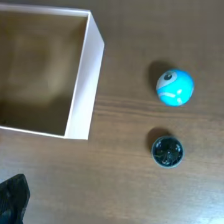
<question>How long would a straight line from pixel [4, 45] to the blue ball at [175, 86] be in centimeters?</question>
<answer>Approx. 33.1 centimeters</answer>
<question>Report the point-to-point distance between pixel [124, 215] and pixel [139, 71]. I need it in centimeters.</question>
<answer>Approx. 25.7 centimeters</answer>
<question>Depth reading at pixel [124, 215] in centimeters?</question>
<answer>Approx. 34.4 centimeters</answer>
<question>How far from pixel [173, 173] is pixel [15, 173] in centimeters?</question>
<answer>Approx. 28.9 centimeters</answer>
